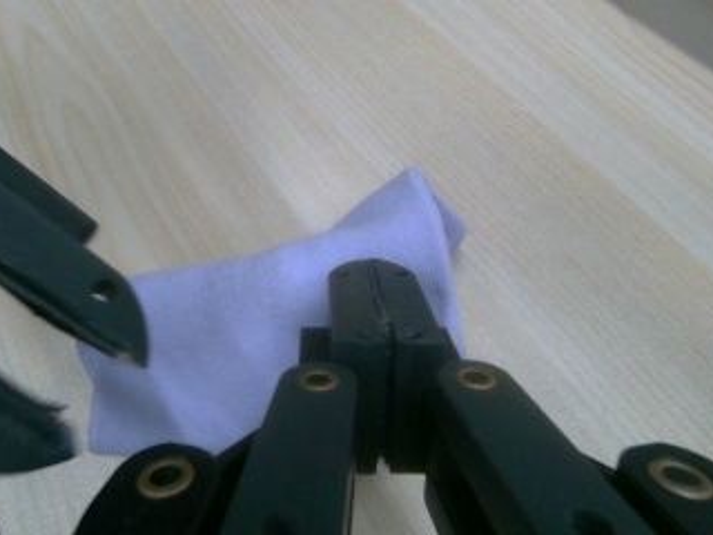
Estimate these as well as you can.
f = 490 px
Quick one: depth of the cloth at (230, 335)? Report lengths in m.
~0.113 meters

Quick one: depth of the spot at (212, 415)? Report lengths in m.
~0.105 meters

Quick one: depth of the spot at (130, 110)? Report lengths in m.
~0.168 meters

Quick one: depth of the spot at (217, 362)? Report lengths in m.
~0.110 meters

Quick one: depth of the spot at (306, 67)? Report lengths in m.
~0.171 meters

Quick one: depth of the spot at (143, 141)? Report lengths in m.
~0.163 meters

